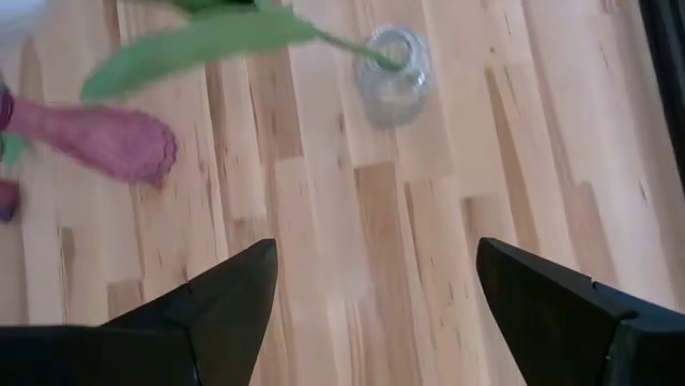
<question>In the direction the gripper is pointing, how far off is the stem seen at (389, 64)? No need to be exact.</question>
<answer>15 cm ahead.</answer>
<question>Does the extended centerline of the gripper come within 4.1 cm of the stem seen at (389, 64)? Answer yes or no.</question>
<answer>No.</answer>
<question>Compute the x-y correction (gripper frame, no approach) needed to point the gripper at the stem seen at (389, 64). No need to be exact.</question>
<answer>Shift 2 cm right and 6 cm up.</answer>
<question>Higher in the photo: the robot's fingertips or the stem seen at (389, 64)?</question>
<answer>In the photo, the stem seen at (389, 64) appears higher than the robot's fingertips.</answer>
